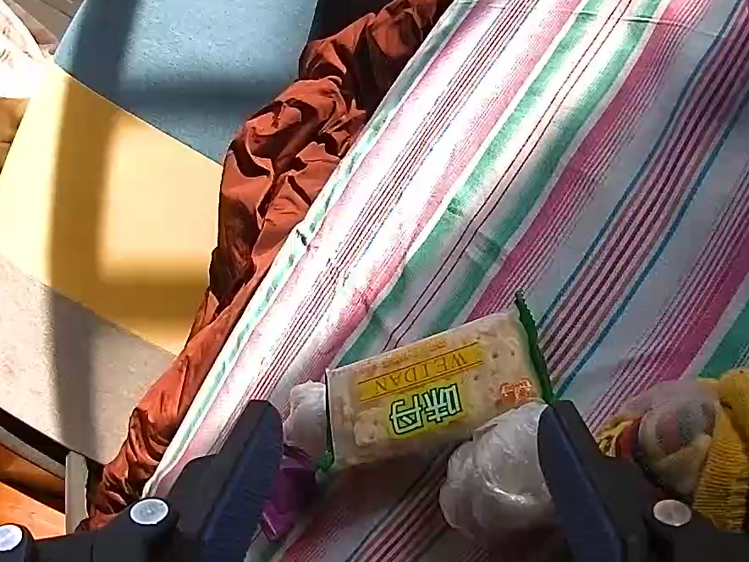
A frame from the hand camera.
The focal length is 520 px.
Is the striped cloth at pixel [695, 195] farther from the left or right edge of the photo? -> Left
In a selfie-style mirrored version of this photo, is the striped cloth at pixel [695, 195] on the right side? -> No
